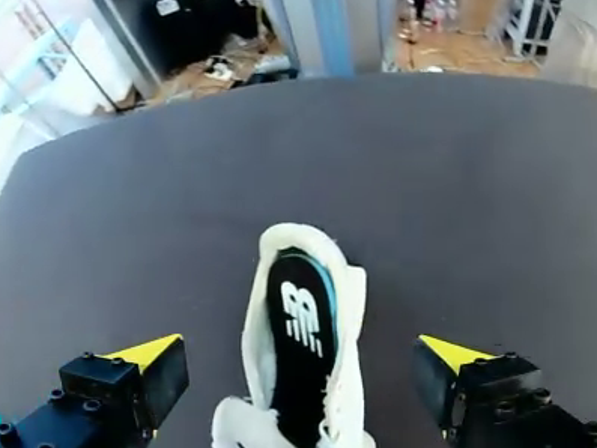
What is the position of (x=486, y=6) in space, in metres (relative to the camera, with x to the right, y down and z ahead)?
(1.161, -1.338, 1.363)

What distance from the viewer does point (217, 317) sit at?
1.065ft

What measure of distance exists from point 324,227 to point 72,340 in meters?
0.385

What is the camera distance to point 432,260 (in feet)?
0.996

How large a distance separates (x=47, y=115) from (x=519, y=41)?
10.249 ft

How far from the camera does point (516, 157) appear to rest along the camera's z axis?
1.086ft

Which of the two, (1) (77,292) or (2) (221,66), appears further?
(2) (221,66)

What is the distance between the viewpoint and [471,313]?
27.0 cm

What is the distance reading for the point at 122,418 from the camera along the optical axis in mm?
66

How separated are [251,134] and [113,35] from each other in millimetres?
1696

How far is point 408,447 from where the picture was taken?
0.227 meters

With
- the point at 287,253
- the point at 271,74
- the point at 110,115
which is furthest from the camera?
the point at 110,115

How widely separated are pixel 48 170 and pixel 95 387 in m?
0.721

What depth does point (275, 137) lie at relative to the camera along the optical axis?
1.384 ft

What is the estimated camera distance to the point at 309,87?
17.99 inches

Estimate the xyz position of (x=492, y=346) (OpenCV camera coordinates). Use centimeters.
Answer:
(18.7, 11.9, 25.0)

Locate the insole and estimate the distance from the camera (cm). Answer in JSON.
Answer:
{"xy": [298, 357], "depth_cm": 22.3}

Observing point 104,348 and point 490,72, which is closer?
point 104,348
